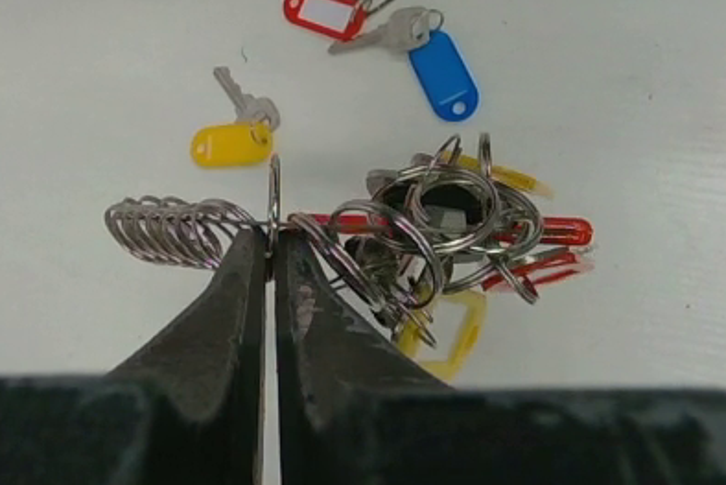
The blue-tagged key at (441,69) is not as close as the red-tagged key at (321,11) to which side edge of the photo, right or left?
left
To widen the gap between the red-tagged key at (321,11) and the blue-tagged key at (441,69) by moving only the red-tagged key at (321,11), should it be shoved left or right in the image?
left
